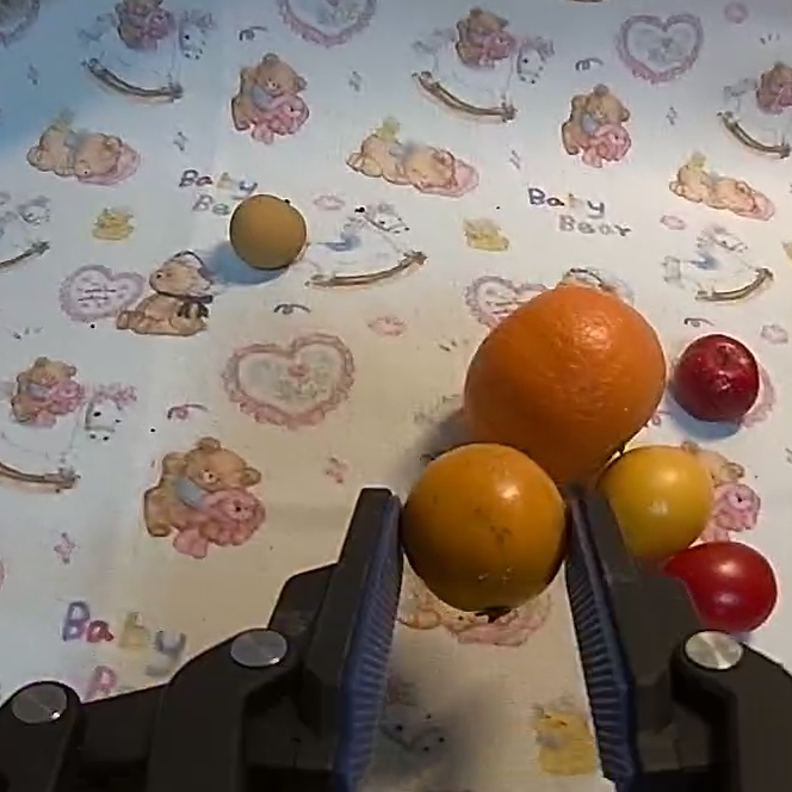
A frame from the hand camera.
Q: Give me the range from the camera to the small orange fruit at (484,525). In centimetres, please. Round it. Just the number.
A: 11
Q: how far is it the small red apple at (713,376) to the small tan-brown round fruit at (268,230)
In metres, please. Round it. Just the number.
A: 0.14
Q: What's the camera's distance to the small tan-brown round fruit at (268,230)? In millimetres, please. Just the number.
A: 217
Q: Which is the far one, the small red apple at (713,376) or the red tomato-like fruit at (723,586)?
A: small red apple
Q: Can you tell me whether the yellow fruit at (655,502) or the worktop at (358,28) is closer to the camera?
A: yellow fruit
